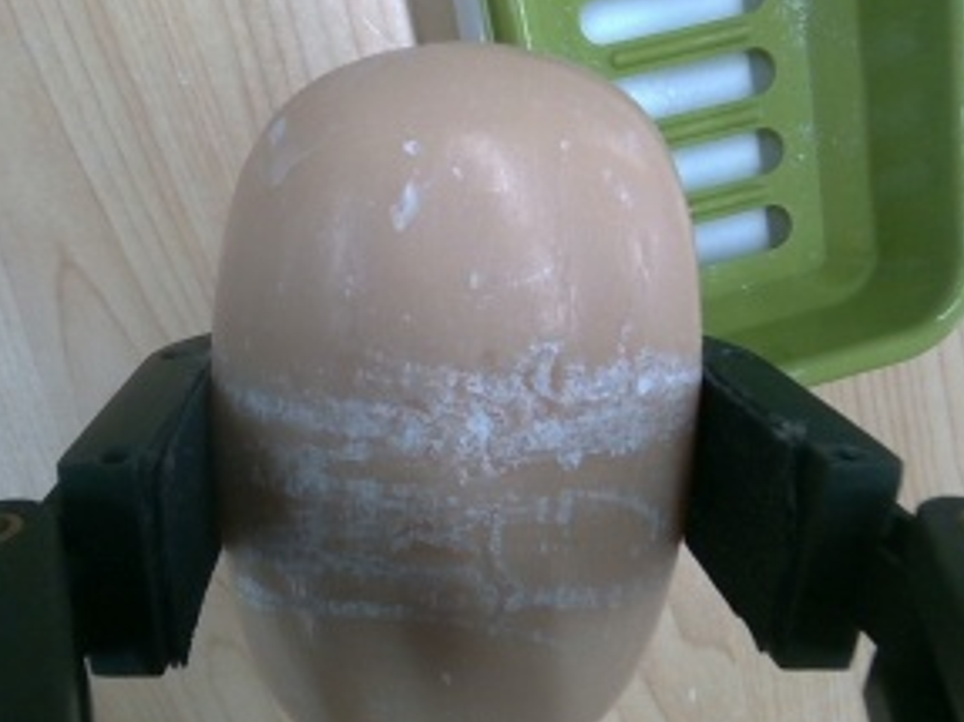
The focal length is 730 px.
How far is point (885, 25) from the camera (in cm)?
14.7
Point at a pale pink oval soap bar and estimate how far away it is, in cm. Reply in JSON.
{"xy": [458, 337], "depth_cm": 6.3}
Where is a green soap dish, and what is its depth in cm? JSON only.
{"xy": [794, 62], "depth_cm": 15.7}
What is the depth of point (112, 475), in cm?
6.1
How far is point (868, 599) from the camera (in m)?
0.067
